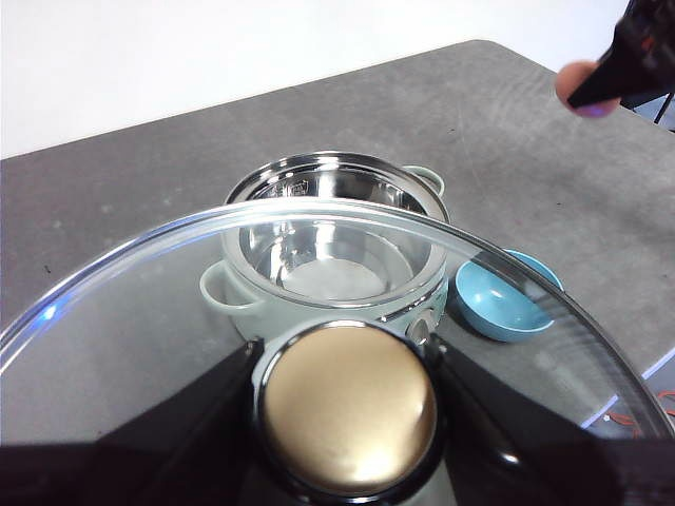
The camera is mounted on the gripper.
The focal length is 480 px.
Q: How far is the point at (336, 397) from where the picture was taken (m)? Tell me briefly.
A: Depth: 0.100 metres.
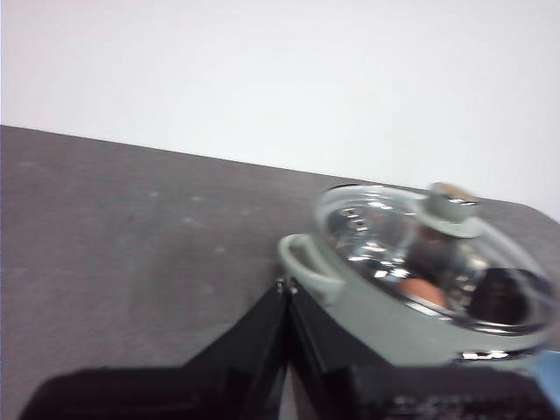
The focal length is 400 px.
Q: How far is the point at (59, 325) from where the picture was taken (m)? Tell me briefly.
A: Depth: 0.356 metres.
